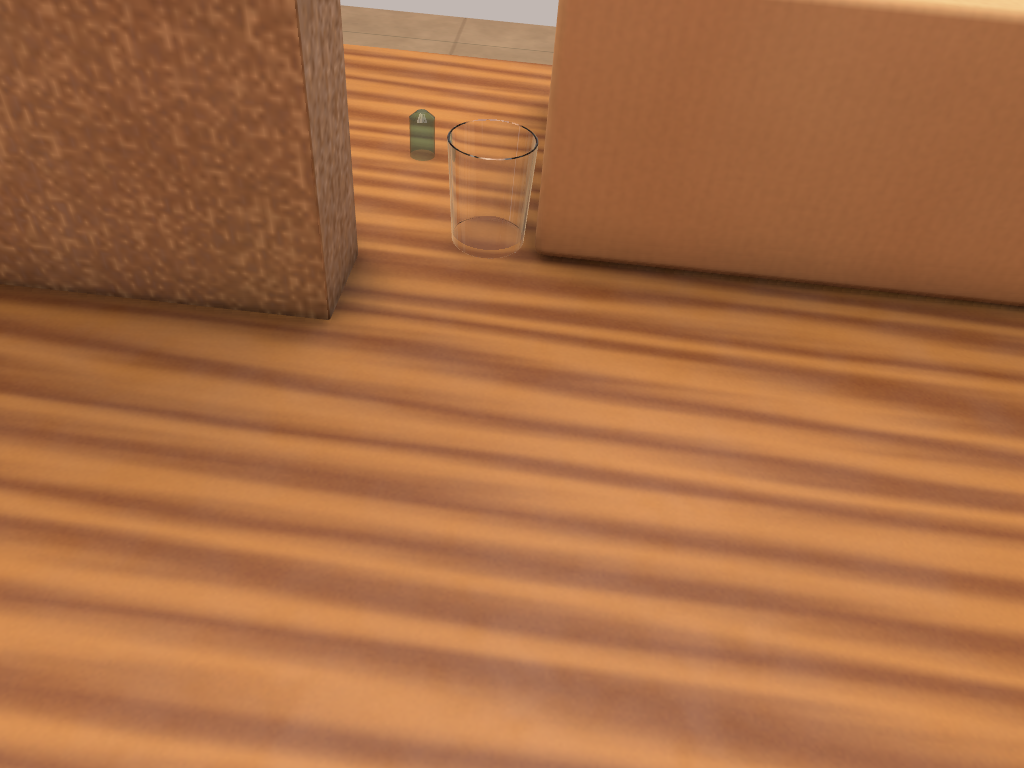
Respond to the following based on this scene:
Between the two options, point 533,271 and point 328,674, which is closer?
point 328,674

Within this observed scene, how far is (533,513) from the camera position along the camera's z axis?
18.45 inches

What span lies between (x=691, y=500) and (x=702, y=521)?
1.6 cm

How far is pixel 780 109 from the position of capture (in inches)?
22.36

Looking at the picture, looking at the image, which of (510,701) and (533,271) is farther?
(533,271)

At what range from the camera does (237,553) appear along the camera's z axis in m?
0.435

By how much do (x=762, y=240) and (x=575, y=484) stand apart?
0.278 m

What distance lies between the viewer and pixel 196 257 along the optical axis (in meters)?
0.563

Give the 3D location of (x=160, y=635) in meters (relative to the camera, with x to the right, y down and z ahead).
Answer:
(-0.172, 0.123, 0.397)

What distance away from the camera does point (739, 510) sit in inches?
18.92

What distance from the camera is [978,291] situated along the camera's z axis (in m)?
0.649

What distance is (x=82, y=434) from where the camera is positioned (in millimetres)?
491

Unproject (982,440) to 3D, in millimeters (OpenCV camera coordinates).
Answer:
(312, 37, 539)

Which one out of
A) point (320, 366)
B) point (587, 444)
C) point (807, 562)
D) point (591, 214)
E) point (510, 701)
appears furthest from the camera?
point (591, 214)

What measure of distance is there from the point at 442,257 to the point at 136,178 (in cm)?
23.1

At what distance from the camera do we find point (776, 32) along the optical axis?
0.535 meters

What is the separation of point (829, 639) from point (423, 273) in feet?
1.276

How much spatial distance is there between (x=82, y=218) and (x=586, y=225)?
0.362 m

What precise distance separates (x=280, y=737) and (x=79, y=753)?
85mm

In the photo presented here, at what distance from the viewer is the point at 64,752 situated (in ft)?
1.158

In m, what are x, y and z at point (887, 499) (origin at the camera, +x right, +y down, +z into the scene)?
(0.228, 0.070, 0.495)

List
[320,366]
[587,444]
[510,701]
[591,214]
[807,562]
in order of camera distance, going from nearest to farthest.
1. [510,701]
2. [807,562]
3. [587,444]
4. [320,366]
5. [591,214]

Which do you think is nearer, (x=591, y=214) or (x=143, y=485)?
(x=143, y=485)
